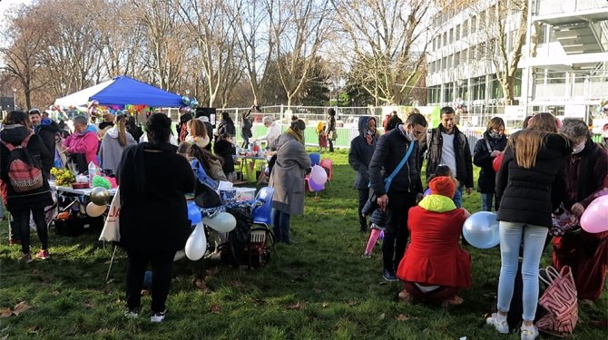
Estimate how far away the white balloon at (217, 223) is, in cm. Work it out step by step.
Endpoints: (202, 221), (236, 221)
Physical size ≈ 33.1 cm
Size in pixels = 236 − 202 = 34 px
Focal length ≈ 470 px
Distance = focal length × physical size / size in pixels = 470 × 33.1 / 34 = 457.6 cm
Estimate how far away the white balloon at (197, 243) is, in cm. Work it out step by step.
Endpoints: (203, 225), (187, 258)
Physical size ≈ 33.0 cm
Size in pixels = √((203 − 187)² + (258 − 225)²) = 37 px
Distance = focal length × physical size / size in pixels = 470 × 33.0 / 37 = 419.2 cm
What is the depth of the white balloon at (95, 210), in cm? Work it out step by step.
Endpoints: (85, 209), (106, 209)
Physical size ≈ 23.6 cm
Size in pixels = 106 − 85 = 21 px
Distance = focal length × physical size / size in pixels = 470 × 23.6 / 21 = 528.2 cm
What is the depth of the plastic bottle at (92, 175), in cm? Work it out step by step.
Endpoints: (92, 161), (92, 187)
Physical size ≈ 33.7 cm
Size in pixels = 187 − 161 = 26 px
Distance = focal length × physical size / size in pixels = 470 × 33.7 / 26 = 609.2 cm
